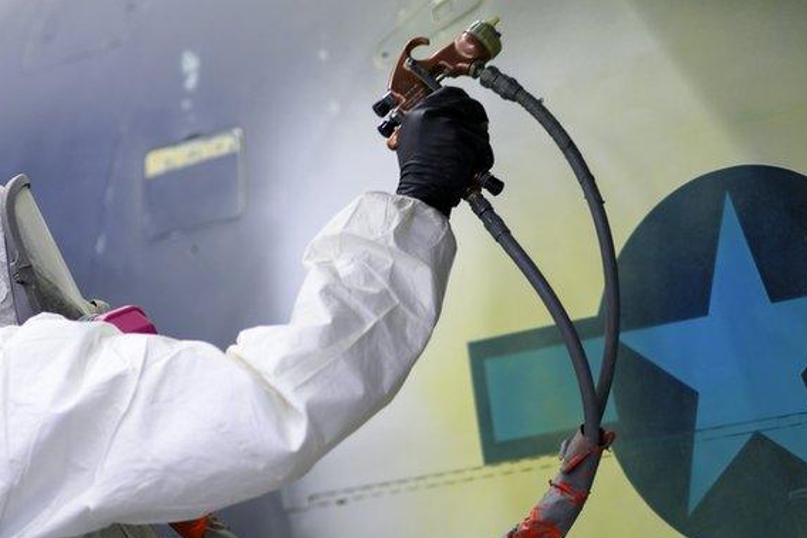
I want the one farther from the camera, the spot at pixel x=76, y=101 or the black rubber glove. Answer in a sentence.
The spot at pixel x=76, y=101 sits farther back.
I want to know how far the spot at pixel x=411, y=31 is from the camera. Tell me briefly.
Maybe 2.25 m.
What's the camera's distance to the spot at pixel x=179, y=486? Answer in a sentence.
The camera is 1.86 m from the spot at pixel x=179, y=486.
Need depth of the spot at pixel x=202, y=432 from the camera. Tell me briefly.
1.85 m or so.
